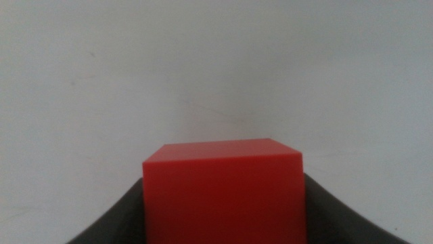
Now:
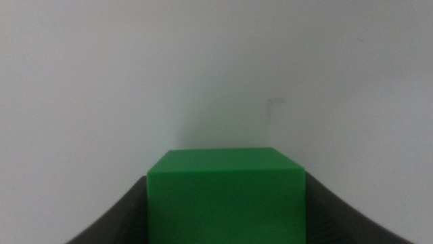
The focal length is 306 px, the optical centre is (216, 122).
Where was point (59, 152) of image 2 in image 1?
out of view
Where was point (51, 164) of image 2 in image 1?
out of view
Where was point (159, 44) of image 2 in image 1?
out of view
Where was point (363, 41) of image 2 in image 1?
out of view
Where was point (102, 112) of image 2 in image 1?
out of view
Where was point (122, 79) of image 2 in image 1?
out of view
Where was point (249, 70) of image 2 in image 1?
out of view
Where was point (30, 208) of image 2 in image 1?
out of view
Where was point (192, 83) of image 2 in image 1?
out of view
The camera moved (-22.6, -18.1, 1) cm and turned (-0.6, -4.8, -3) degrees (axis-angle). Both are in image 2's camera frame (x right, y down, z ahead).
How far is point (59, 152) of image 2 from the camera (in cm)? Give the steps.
Same point in image 1: out of view, so can't triangulate
Estimated depth ~ 16.2 cm
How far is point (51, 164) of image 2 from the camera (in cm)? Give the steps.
Same point in image 1: out of view, so can't triangulate
Estimated depth ~ 16.1 cm
